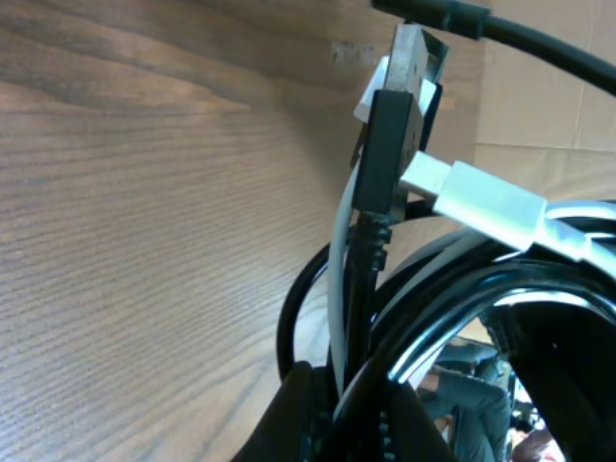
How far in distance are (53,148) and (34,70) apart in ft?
0.096

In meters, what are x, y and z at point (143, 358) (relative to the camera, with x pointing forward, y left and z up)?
(0.237, 0.085, -0.067)

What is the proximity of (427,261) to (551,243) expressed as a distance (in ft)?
0.091

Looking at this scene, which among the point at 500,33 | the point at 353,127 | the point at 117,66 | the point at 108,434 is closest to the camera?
the point at 500,33

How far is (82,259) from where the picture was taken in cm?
20.1

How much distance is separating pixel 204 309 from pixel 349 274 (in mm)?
195

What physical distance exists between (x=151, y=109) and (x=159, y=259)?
0.247 ft

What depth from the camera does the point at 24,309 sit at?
0.184 metres

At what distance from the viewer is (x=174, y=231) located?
24.1cm

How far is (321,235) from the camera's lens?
1.221ft

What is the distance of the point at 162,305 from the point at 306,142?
159 mm

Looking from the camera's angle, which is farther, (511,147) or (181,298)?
(511,147)

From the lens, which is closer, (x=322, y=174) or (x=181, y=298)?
(x=181, y=298)

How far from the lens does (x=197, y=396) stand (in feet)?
0.905

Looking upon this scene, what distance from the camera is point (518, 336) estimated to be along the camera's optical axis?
0.583 feet

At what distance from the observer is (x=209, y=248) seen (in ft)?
0.869

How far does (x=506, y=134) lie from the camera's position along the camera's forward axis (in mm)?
788

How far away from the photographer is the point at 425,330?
0.088m

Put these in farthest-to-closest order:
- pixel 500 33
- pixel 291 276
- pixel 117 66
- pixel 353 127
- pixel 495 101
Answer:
pixel 495 101 > pixel 353 127 > pixel 291 276 > pixel 117 66 > pixel 500 33

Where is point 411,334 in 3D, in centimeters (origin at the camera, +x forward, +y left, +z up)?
(8.7, -2.1, -2.1)

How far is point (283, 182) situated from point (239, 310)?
9.4 cm

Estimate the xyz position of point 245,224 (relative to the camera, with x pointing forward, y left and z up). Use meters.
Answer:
(0.288, 0.039, 0.004)

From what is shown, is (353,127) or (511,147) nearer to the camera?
(353,127)
